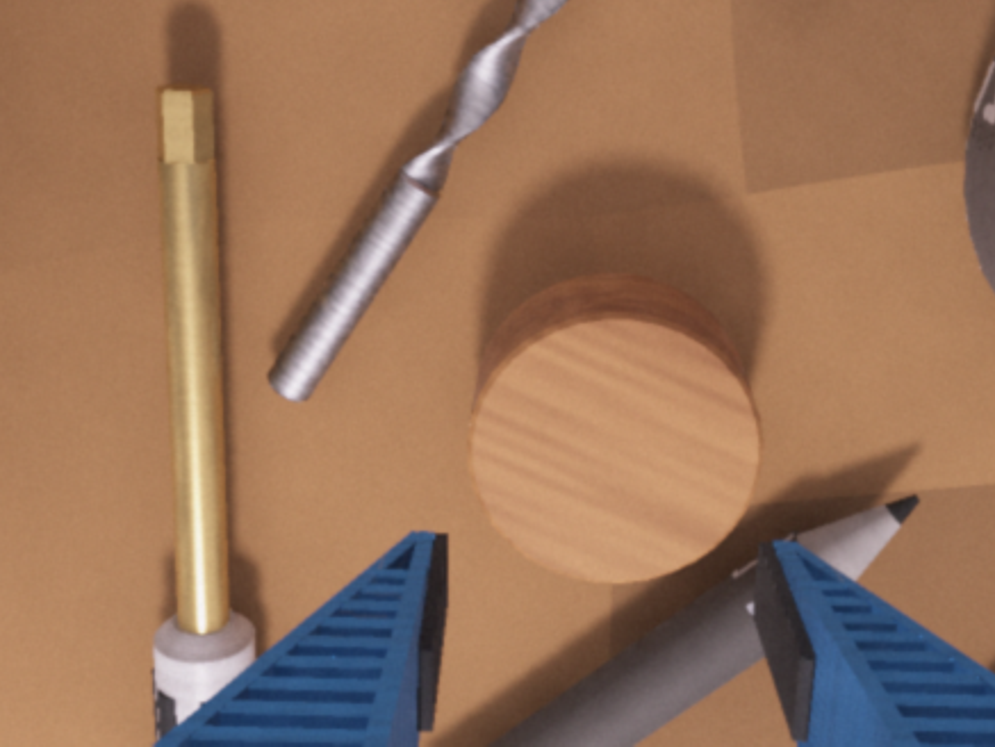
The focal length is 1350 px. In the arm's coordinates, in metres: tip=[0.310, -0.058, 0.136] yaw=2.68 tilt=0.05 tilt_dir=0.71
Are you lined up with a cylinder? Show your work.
Cylinder: pixel (613, 429)
Where the gripper would land: (592, 415)
Offset right in the picture ≈ 0.002 m
Offset up in the picture ≈ -0.002 m
Picture right, in the arm's axes = (cos(yaw), sin(yaw)) = (cos(2.68), sin(2.68)) = (-0.895, 0.445)
Picture up, in the arm's axes = (-sin(yaw), cos(yaw)) = (-0.445, -0.895)
Move = offset right · picture right + offset up · picture up = 0.002 · (-0.895, 0.445) + (-0.002) · (-0.445, -0.895) = (-0.001, 0.003) m
Goal = tip + move = (0.310, -0.058) + (-0.001, 0.003) = (0.309, -0.055) m
Distance to move = √((-0.001)² + 0.003²) = 0.003 m
Lined up (within 0.02 m)? 0.003 < 0.02, so yes
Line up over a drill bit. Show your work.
Drill bit: pixel (426, 171)
Where the gripper would land: (592, 415)
Offset right in the picture ≈ -0.025 m
Offset up in the picture ≈ 0.030 m
Picture right, in the arm's axes = (cos(yaw), sin(yaw)) = (cos(2.68), sin(2.68)) = (-0.895, 0.445)
Picture up, in the arm's axes = (-sin(yaw), cos(yaw)) = (-0.445, -0.895)
Move = offset right · picture right + offset up · picture up = -0.025 · (-0.895, 0.445) + 0.030 · (-0.445, -0.895) = (0.009, -0.038) m
Goal = tip + move = (0.310, -0.058) + (0.009, -0.038) = (0.319, -0.096) m
Distance to move = √(0.009² + (-0.038)²) = 0.039 m
Lined up before the move (within 0.02 m)? 0.039 ≥ 0.02, so no
